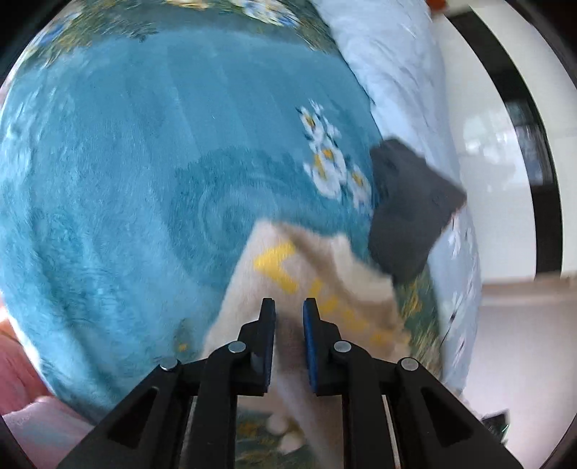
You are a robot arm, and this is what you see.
(1) If I'm looking through this camera, how far away is the blue-green floral bedspread at [126, 180]? Use a full sentence.
Solution: Relative to the camera, the blue-green floral bedspread at [126, 180] sits at a depth of 164 millimeters.
(2) When you look at this photo, can you tell me which of the two, pixel [149, 277] or pixel [248, 235], is positioned farther away from the camera that took it? Use a full sentence.
Solution: Of pixel [149, 277] and pixel [248, 235], the more distant from the viewpoint is pixel [248, 235].
(3) Give the range difference of pixel [236, 75] relative to pixel [243, 424]. Use a full sentence.
Solution: Along the viewing axis, pixel [236, 75] lies beyond pixel [243, 424] by 69 millimeters.
(4) Give me the range from the camera to the fuzzy beige sweater at [306, 281]. Use a full sentence.
Solution: The camera sees the fuzzy beige sweater at [306, 281] at a depth of 208 millimeters.
(5) How far into the scene is pixel [106, 311], counting from the camera? Use a full sentence.
Solution: Seen from the camera, pixel [106, 311] lies at a depth of 143 millimeters.
(6) Which is at a greater distance from the camera, pixel [365, 188] or pixel [305, 102]? Use a full sentence.
Solution: When pixel [365, 188] and pixel [305, 102] are compared by camera distance, the farther is pixel [365, 188].
